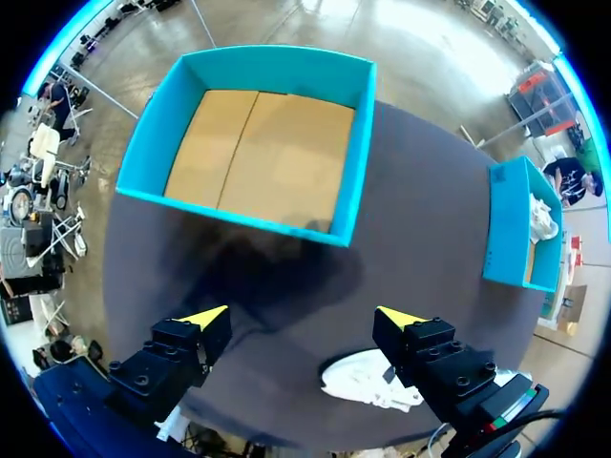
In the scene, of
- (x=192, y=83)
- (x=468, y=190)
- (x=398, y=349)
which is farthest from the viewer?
(x=468, y=190)

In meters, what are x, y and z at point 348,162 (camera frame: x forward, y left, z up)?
(0.298, -0.071, 0.111)

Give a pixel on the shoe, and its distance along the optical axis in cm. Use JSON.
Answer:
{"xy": [368, 381], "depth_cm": 28.6}

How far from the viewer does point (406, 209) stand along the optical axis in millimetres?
355

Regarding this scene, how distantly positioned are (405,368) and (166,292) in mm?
456

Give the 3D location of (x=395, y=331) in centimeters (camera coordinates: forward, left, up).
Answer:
(7.9, -4.3, -4.5)

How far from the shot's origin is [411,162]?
0.356m

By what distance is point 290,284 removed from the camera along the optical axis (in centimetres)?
35.4

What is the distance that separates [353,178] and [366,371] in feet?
1.104

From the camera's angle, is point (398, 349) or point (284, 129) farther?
point (284, 129)

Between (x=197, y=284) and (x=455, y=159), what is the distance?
25.13 inches

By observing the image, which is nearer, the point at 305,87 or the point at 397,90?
the point at 305,87

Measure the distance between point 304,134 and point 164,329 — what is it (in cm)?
37.7

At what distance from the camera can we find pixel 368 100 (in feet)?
0.716

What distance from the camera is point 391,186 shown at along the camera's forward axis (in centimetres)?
35.5

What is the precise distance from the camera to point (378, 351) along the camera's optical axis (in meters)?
0.341

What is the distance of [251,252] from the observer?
35.5 centimetres

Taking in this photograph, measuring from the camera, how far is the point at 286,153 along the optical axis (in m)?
0.354
